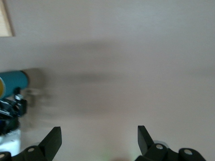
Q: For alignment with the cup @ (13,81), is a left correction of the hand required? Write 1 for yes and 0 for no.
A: 1
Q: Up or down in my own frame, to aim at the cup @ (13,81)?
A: Up
